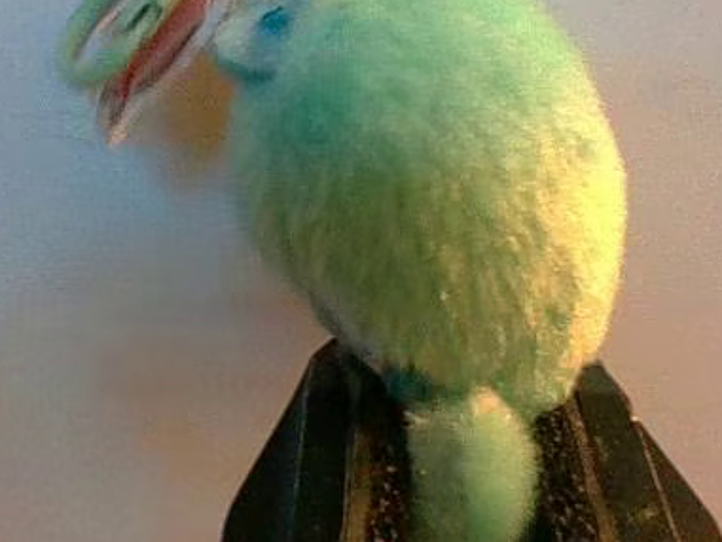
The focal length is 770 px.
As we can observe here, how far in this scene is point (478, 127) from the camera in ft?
0.240

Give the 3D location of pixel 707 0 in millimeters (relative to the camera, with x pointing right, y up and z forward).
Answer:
(57, 44, 124)

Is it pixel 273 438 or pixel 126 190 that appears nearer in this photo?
pixel 273 438

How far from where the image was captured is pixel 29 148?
0.122 metres

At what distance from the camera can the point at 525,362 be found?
74 millimetres

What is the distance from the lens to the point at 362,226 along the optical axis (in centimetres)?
7.3

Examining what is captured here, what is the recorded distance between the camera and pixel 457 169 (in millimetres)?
71

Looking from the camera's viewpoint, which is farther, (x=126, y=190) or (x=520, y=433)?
(x=126, y=190)

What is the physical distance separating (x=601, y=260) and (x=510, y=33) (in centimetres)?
2.5

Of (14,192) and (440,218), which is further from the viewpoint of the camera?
(14,192)

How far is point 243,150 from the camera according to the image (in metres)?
0.080

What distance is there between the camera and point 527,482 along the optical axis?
2.88 inches

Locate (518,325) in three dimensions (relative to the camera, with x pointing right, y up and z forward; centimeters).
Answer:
(1.5, -0.5, 7.4)

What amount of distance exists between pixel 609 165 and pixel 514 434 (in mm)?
30

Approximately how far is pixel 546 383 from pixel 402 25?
38mm

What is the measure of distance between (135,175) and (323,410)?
61 mm

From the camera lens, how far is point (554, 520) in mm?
70

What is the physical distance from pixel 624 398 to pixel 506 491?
0.057ft

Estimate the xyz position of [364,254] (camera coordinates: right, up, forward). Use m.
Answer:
(0.000, 0.002, 0.073)

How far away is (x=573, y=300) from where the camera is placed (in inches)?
3.03
